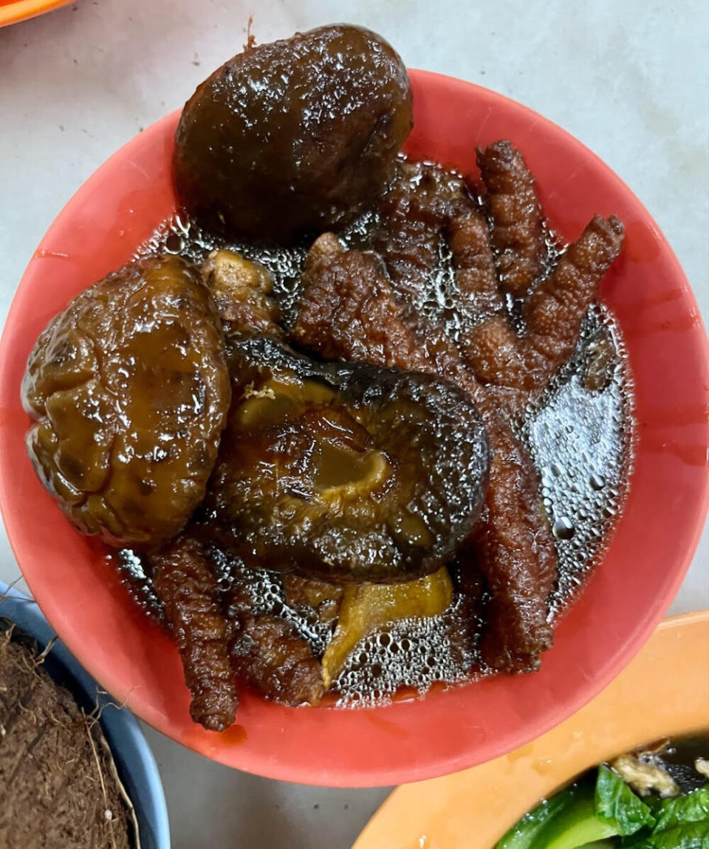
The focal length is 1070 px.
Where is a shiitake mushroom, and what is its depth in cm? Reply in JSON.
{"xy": [129, 401], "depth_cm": 21.4}
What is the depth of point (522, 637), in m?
0.243
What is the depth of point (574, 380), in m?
0.276
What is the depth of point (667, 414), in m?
0.260
